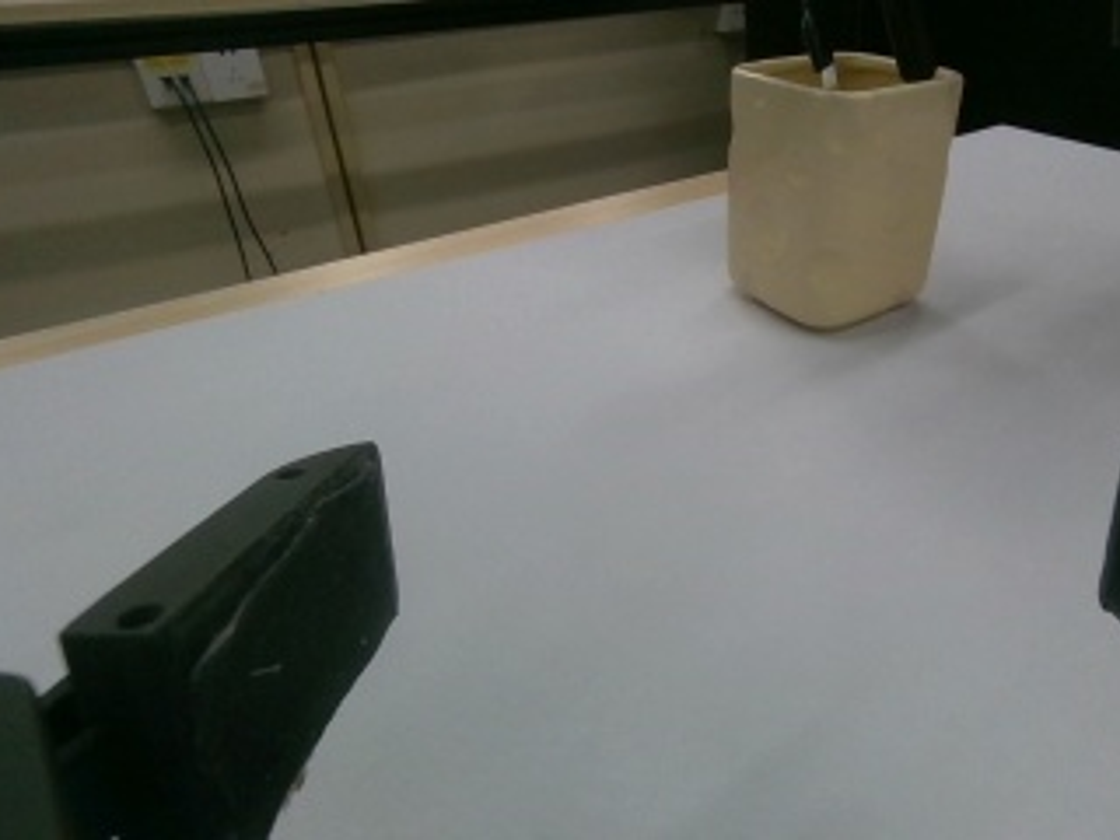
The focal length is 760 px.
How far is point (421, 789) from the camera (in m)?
0.18
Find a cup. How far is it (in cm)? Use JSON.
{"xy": [841, 187], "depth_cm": 31.6}
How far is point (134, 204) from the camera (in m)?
1.20
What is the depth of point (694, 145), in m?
1.89
